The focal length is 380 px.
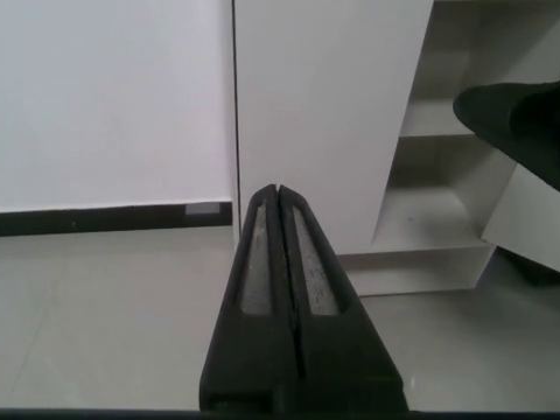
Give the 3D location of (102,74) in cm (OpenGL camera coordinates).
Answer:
(-29.5, 22.5, -60.6)

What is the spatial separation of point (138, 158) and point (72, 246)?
232 mm

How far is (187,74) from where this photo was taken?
0.627 m

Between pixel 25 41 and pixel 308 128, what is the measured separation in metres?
0.471

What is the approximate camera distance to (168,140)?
68.5cm

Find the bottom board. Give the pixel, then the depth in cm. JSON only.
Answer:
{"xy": [428, 222], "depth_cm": 67.9}

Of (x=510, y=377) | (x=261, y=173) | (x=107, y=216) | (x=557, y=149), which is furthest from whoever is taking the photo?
(x=107, y=216)

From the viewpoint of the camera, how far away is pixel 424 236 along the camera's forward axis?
0.656 m

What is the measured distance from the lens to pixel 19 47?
0.563 meters

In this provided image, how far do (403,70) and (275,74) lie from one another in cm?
14.8

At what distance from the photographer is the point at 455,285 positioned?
2.415 feet

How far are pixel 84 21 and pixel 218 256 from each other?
46.0 centimetres

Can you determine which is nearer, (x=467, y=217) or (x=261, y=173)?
(x=261, y=173)

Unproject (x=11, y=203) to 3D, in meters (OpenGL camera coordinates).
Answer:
(-0.531, 0.013, -0.703)

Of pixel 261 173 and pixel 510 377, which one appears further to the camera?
pixel 510 377

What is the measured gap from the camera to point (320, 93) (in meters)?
0.451

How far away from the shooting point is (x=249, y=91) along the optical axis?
0.432m

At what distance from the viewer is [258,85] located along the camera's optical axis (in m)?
0.431
